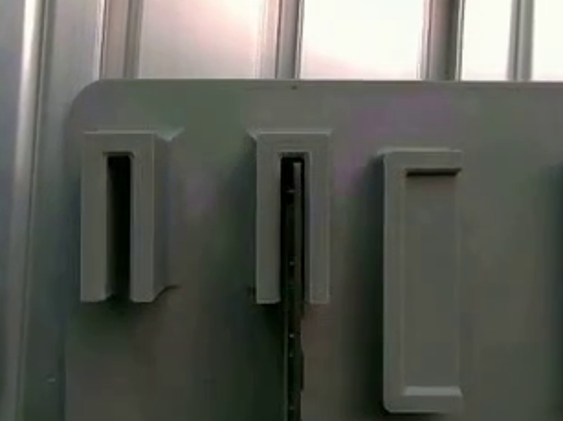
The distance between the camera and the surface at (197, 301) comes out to 6.8 in.
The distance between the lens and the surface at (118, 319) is 6.8 in.
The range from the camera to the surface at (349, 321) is 6.8 in.
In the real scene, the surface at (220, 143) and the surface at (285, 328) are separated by 1.8 in, point to point.
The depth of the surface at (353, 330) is 6.8 in.
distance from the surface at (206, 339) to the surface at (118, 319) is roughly 0.8 in
